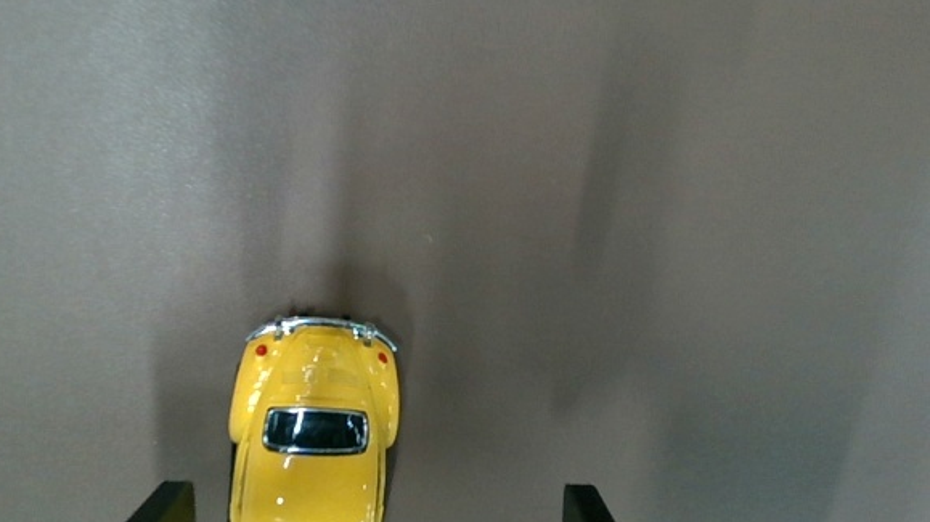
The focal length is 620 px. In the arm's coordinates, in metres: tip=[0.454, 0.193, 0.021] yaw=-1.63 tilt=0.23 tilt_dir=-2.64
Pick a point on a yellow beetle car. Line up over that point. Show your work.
Yellow beetle car: at (305, 503)
Where the gripper would land: (381, 496)
Gap right in the picture ≈ -0.018 m
Gap up in the picture ≈ 0.007 m
Picture right, in the arm's axes = (cos(yaw), sin(yaw)) = (cos(-1.63), sin(-1.63)) = (-0.059, -0.998)
Picture up, in the arm's axes = (-sin(yaw), cos(yaw)) = (0.998, -0.059)
Move = gap right · picture right + gap up · picture up = -0.018 · (-0.059, -0.998) + 0.007 · (0.998, -0.059) = (0.008, 0.018) m
Goal = tip + move = (0.454, 0.193) + (0.008, 0.018) = (0.462, 0.211) m
Distance to move = √(0.008² + 0.018²) = 0.01970 m
Lined up before moving (within 0.02 m)? 0.01970 < 0.02, so yes
